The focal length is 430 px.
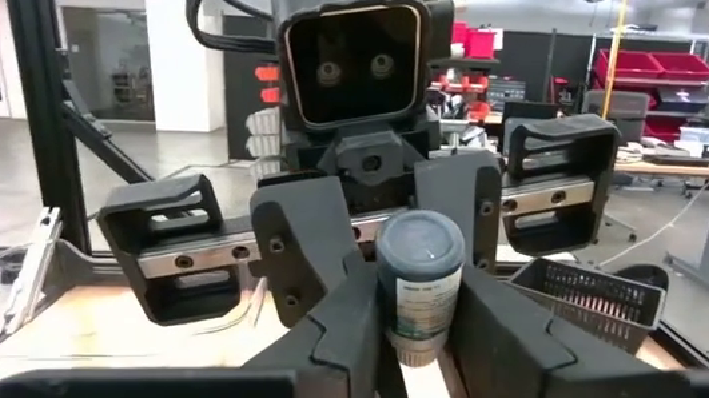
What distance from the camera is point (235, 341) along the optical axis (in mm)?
473

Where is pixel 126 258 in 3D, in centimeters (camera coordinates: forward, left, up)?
(15.3, 8.0, -2.1)

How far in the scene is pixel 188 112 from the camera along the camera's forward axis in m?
4.954

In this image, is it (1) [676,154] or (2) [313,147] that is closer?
(2) [313,147]

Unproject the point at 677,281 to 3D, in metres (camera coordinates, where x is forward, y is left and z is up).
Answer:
(2.533, -1.993, -0.506)

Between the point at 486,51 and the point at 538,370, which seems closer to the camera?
the point at 538,370

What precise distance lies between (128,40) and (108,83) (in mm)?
518

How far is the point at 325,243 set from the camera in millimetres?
138

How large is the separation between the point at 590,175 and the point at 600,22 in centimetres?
532.3

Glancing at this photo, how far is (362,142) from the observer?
163 mm

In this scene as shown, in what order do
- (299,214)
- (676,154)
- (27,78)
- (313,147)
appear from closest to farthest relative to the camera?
(299,214)
(313,147)
(27,78)
(676,154)

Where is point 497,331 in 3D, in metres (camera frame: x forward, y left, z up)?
(0.073, -0.025, -0.023)

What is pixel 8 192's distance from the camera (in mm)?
3361

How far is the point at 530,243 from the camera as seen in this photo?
0.188m

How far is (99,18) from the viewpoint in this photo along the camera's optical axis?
15.177 feet

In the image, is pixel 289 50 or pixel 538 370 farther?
pixel 289 50

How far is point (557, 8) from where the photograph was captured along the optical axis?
4.453 meters

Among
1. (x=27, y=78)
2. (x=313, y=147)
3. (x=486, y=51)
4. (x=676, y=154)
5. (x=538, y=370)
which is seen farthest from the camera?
(x=676, y=154)

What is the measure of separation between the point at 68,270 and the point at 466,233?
22.76 inches

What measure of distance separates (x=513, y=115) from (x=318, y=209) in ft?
6.950

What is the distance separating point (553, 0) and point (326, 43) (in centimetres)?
520.1

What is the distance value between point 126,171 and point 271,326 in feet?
0.863

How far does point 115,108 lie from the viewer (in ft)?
16.006
